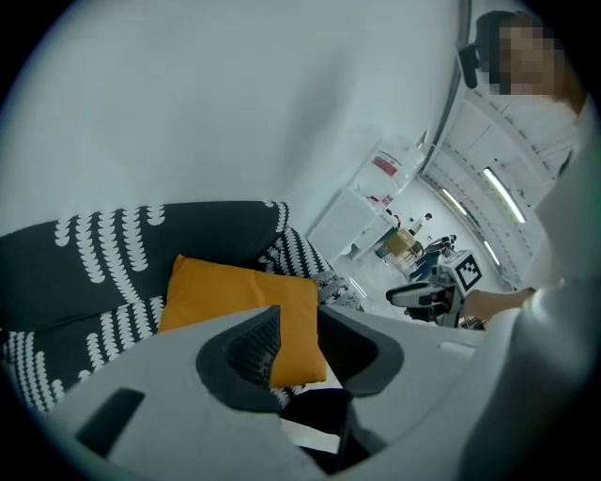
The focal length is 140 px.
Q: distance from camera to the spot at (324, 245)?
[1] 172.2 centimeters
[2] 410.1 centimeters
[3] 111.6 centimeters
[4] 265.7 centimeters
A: 3
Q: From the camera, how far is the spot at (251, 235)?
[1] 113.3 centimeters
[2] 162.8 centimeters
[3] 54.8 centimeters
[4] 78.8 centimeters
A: 3
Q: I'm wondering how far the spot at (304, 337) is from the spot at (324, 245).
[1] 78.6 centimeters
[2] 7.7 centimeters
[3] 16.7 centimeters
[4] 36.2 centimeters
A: 1
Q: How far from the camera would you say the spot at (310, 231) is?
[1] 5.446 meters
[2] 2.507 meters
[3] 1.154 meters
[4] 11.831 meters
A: 3
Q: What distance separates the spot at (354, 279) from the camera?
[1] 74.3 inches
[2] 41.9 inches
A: 1
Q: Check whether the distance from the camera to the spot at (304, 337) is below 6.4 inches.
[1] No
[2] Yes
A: 1
